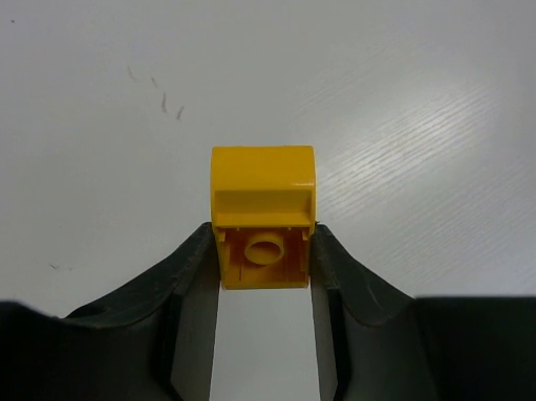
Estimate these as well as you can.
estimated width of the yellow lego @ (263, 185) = 3.1 cm.
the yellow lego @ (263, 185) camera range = 12.2 cm.
